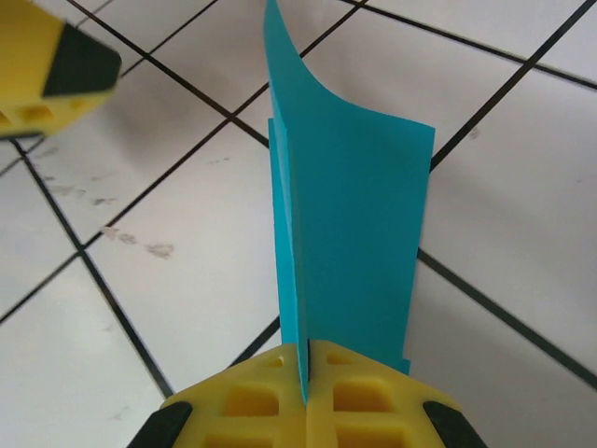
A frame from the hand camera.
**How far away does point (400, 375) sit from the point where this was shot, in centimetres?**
7.2 centimetres

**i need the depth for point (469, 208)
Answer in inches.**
5.4 inches

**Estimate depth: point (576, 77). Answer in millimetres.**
150 millimetres

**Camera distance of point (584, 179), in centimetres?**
13.0 centimetres

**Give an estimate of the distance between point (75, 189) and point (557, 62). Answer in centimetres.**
24.3 centimetres

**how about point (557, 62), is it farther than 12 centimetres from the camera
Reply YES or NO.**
YES

